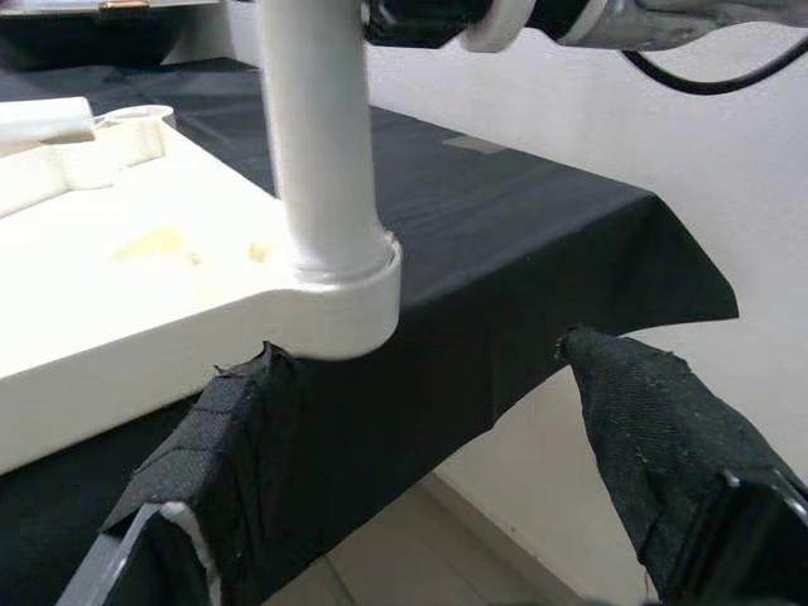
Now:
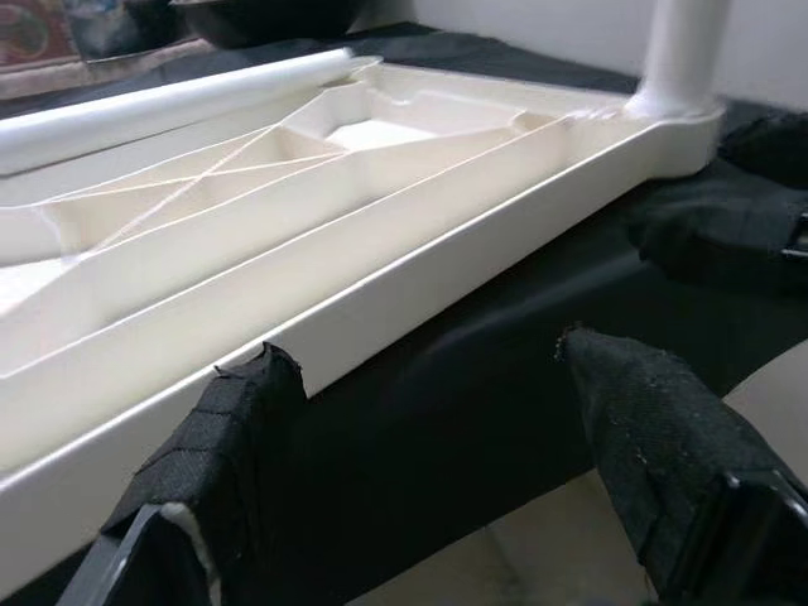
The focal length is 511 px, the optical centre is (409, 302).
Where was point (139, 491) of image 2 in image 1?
on the gripper
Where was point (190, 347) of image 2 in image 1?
out of view
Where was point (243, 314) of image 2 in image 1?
out of view
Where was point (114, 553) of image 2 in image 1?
on the gripper
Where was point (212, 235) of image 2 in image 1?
out of view
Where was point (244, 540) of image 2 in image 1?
on the gripper
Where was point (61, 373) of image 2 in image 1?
out of view
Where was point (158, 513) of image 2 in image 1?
on the gripper
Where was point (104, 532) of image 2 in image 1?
on the gripper
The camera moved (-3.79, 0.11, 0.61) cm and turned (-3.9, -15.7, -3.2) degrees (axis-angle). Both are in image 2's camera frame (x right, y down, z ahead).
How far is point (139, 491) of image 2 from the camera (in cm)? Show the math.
In image 1: it moves with the camera, so can't triangulate
Depth: about 6.4 cm
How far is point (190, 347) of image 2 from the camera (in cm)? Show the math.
In image 1: out of view, so can't triangulate
Depth: about 14.2 cm
